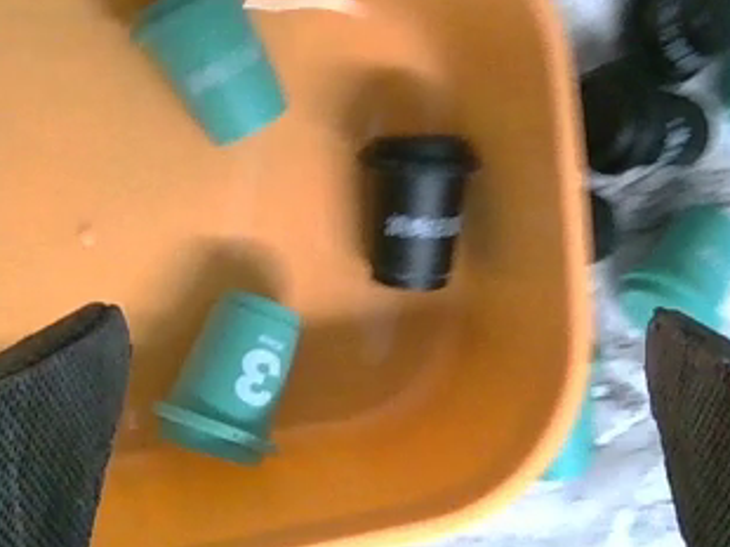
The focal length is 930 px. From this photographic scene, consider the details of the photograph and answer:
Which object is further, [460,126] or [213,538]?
[460,126]

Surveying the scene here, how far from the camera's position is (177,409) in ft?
0.800

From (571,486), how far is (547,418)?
86 millimetres

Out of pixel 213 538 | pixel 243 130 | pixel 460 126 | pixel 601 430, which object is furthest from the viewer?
pixel 601 430

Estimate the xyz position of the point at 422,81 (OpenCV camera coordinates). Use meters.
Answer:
(0.018, -0.060, 0.285)

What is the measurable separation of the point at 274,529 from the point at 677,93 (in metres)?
0.203

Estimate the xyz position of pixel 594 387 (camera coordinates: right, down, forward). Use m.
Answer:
(0.079, 0.039, 0.316)

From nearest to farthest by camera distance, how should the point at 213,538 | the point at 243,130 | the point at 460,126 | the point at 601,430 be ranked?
the point at 213,538 < the point at 243,130 < the point at 460,126 < the point at 601,430

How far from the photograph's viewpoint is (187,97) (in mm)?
250

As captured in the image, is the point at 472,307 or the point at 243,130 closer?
the point at 243,130

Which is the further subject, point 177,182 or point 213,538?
point 177,182

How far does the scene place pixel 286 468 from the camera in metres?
0.263

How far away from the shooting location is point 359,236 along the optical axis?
0.284m

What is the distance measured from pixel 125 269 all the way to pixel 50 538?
0.151 meters

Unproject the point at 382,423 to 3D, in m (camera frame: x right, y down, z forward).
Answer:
(0.006, 0.045, 0.282)

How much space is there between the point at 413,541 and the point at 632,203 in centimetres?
15.1

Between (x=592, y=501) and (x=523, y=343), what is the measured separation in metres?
0.090

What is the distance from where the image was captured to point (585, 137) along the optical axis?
11.47 inches

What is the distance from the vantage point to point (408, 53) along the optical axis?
283 mm

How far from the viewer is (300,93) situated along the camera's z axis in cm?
27.6

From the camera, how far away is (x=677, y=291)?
0.941 feet

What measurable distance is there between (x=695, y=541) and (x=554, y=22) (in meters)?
0.146

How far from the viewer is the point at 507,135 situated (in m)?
0.257
